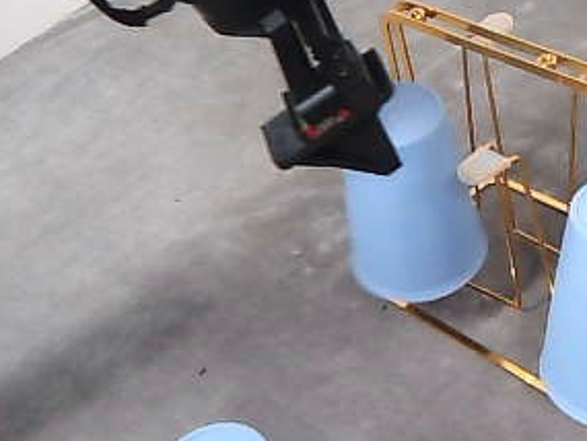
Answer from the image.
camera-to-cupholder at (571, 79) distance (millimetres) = 425
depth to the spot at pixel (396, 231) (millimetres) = 498
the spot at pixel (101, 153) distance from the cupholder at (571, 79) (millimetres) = 482
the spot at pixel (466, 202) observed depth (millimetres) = 505
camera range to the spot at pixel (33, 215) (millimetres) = 776
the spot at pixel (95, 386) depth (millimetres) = 620
